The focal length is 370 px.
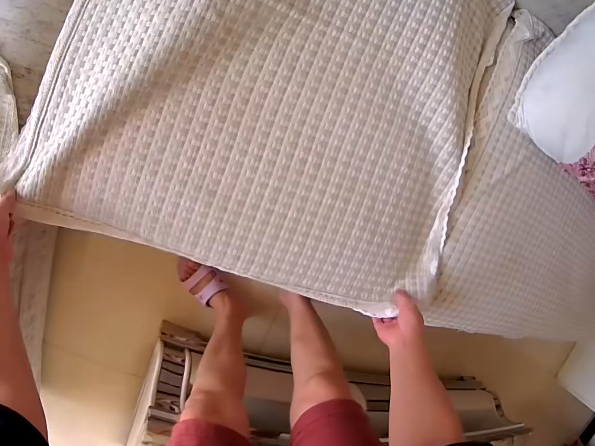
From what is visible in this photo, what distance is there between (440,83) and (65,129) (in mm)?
590

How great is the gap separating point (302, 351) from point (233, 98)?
57.5cm

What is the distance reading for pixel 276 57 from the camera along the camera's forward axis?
49.5cm

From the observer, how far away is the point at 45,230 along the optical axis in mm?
717

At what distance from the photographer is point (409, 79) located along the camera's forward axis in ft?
1.80

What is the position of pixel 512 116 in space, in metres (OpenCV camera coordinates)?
(0.439, -0.198, 0.628)

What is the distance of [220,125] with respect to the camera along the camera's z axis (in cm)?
49.8

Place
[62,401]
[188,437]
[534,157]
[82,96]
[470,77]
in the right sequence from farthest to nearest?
[62,401] > [534,157] > [470,77] > [188,437] > [82,96]

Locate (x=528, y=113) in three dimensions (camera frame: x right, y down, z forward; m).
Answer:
(0.470, -0.202, 0.606)

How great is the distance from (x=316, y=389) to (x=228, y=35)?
630 millimetres

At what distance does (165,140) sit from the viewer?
0.48m

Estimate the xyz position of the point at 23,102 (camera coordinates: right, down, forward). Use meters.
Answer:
(-0.429, -0.179, 0.434)

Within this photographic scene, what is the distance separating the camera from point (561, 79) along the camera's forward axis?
1.717 feet

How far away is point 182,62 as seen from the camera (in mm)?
442

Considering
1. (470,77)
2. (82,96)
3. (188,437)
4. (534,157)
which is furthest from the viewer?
(534,157)

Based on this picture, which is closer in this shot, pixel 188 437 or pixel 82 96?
pixel 82 96

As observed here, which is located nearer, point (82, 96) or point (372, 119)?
point (82, 96)

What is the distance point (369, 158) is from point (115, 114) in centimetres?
39.1

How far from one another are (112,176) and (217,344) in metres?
0.50

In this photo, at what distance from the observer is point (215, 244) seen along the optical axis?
21.80 inches

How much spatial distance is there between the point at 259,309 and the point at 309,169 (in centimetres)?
66.0

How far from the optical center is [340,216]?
0.58m

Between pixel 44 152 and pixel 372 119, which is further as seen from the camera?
pixel 372 119
